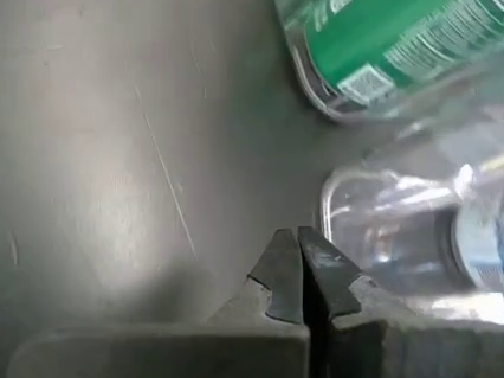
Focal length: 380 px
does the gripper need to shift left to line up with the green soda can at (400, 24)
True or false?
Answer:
False.
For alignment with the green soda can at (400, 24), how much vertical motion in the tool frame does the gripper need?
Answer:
Go 0.060 m up.
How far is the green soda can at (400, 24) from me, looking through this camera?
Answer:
Approximately 0.155 m.
